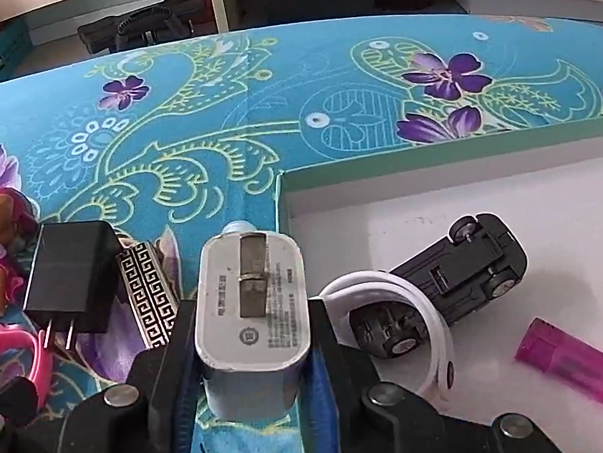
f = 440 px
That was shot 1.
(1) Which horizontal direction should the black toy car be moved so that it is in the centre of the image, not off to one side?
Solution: Left.
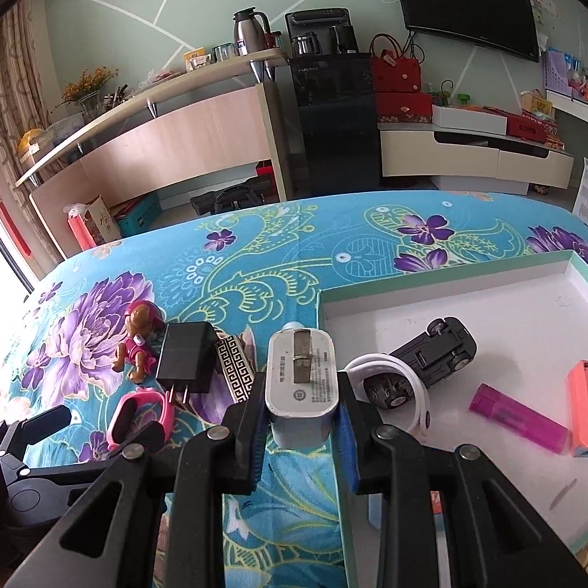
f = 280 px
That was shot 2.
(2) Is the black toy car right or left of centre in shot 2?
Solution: Right.
